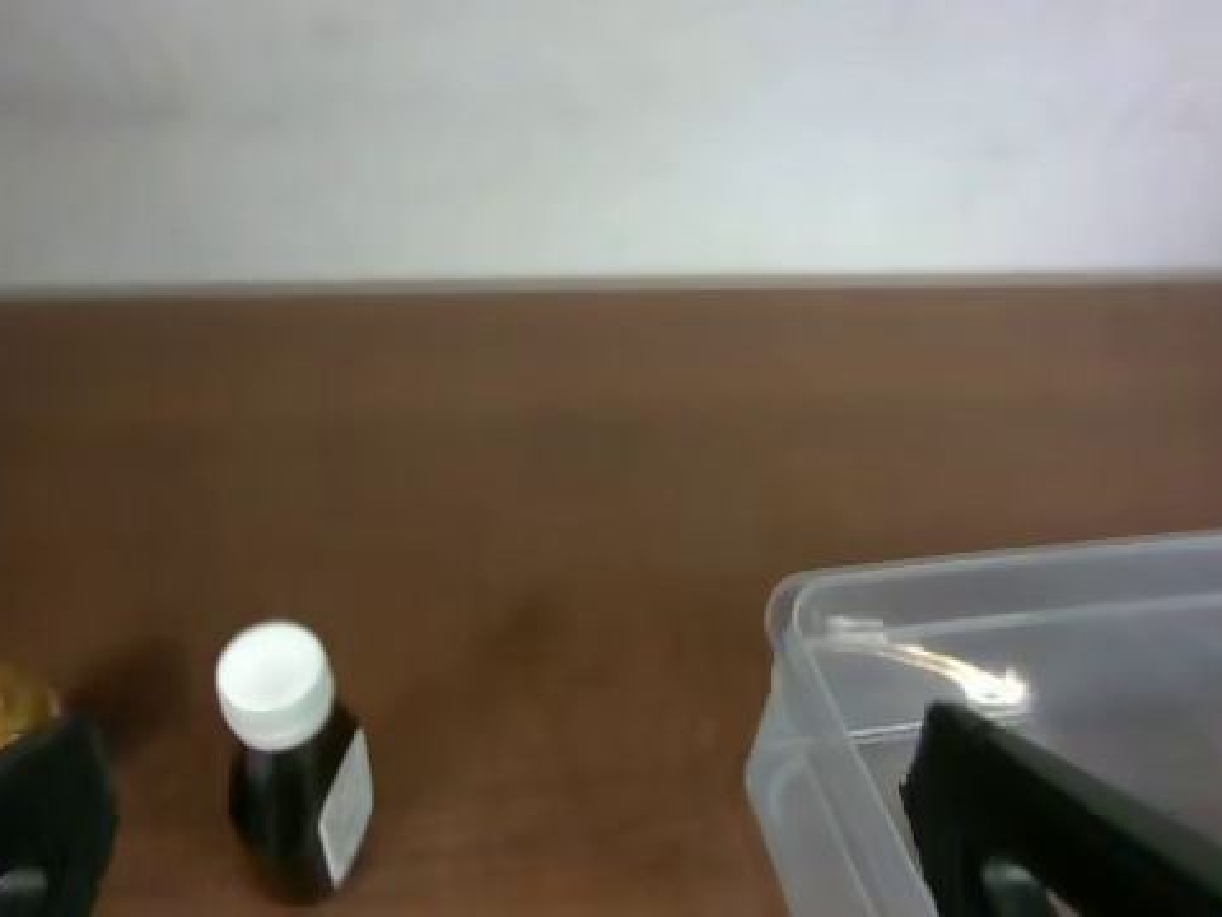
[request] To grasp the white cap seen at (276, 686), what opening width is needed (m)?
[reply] 0.030 metres wide.
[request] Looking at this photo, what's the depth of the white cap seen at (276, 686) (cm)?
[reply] Close to 22.0 centimetres.
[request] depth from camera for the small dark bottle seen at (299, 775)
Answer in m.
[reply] I'd say 0.234 metres.
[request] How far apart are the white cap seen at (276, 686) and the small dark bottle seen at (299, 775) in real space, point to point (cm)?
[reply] I get 3.3 centimetres.
